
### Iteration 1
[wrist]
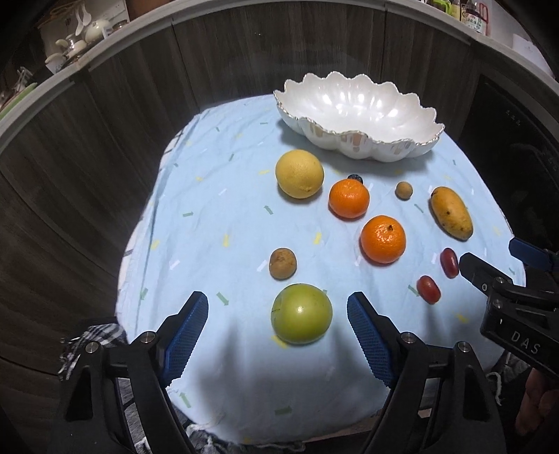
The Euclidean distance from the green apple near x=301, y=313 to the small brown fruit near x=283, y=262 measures 5.7 cm.

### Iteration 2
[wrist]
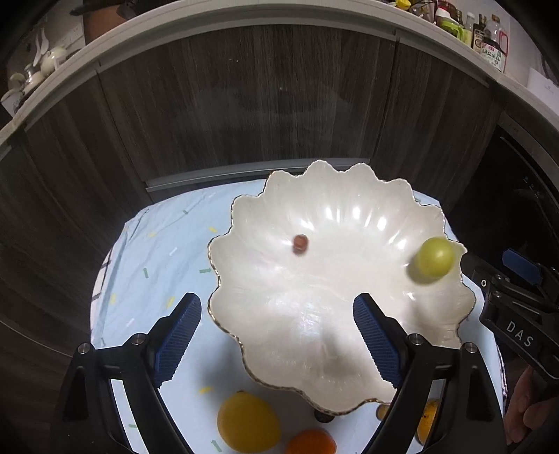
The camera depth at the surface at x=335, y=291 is 23.2 cm.
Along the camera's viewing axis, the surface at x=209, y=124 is 37.5 cm out.
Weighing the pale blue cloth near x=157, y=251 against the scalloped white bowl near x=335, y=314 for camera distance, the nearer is the scalloped white bowl.

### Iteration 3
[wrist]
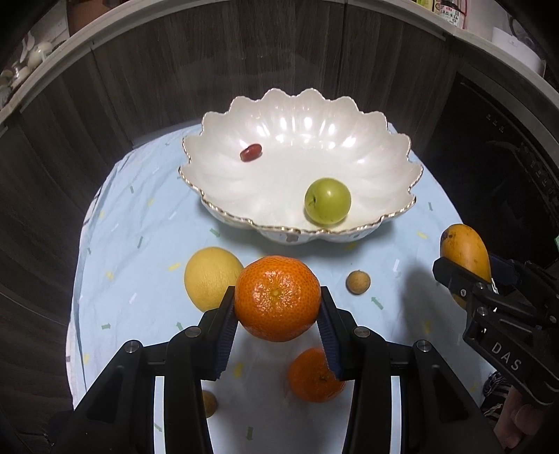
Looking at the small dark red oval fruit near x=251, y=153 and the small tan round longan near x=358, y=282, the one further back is the small dark red oval fruit.
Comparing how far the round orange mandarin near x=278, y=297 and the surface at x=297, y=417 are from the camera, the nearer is the round orange mandarin near x=278, y=297.
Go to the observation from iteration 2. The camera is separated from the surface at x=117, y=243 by 27.8 cm.

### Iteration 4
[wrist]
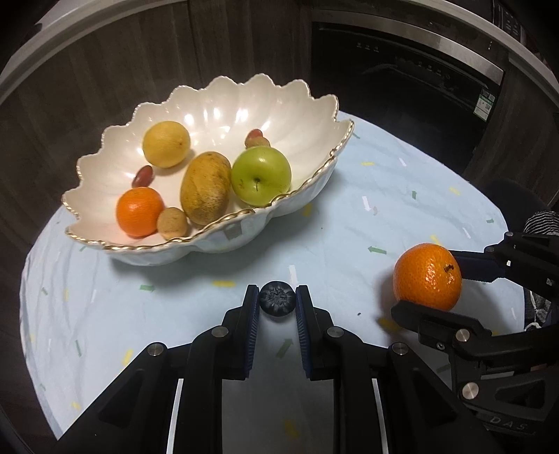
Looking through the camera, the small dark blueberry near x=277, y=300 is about 11.4 cm away.
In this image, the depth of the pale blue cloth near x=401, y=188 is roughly 19.4 cm.
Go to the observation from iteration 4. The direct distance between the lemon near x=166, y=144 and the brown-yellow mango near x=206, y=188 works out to 9.6 cm.

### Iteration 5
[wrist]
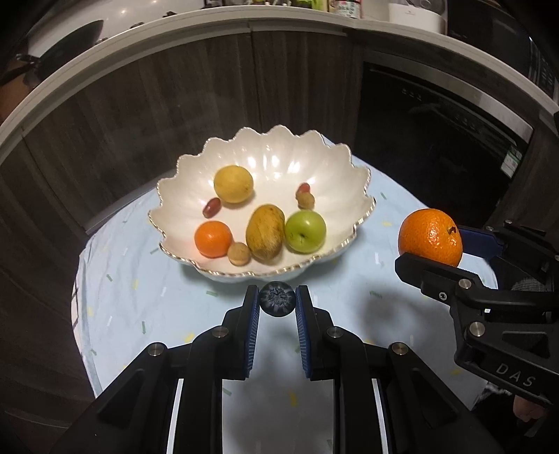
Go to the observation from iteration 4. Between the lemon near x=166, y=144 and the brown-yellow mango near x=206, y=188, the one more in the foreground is the brown-yellow mango.
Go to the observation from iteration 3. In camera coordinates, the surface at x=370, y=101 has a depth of 49.7 cm.

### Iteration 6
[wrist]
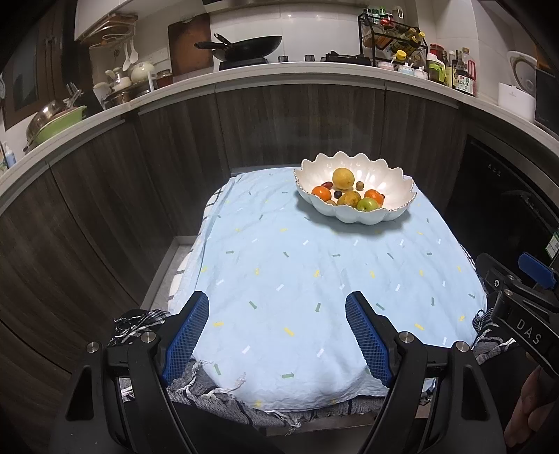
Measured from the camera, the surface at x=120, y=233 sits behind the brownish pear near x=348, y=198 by 23.2 cm.
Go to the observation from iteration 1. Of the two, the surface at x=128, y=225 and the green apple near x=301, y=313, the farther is the surface at x=128, y=225.
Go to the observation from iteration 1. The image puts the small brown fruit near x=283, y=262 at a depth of 18.9 cm.
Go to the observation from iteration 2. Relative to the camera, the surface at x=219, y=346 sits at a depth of 20.1 cm.
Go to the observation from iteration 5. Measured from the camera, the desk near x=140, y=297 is 22.9 cm away.
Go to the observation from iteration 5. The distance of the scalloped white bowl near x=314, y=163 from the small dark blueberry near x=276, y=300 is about 27.0 cm.
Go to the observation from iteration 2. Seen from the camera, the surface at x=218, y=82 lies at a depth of 30.6 cm.
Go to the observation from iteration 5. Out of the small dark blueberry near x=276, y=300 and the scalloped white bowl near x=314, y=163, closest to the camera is the small dark blueberry.
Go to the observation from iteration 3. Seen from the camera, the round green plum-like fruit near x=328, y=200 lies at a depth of 19.7 cm.
